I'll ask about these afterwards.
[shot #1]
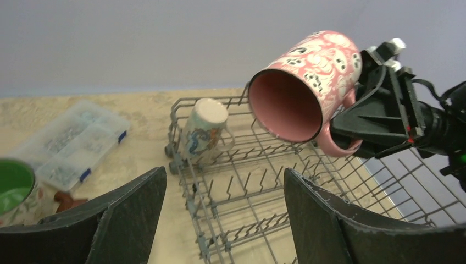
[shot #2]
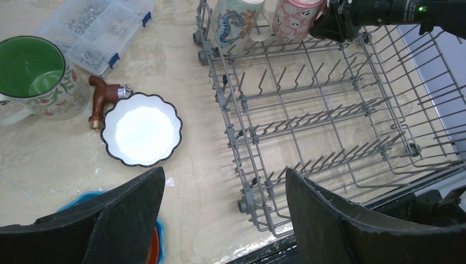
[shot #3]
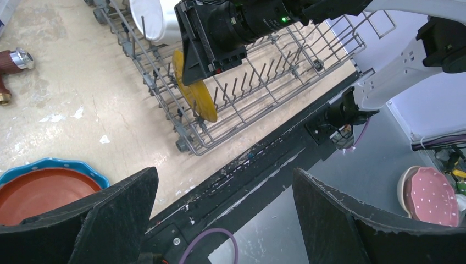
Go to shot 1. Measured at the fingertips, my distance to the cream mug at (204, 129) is thirty-four centimetres.
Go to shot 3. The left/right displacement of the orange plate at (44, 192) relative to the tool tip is thirty-two centimetres left.
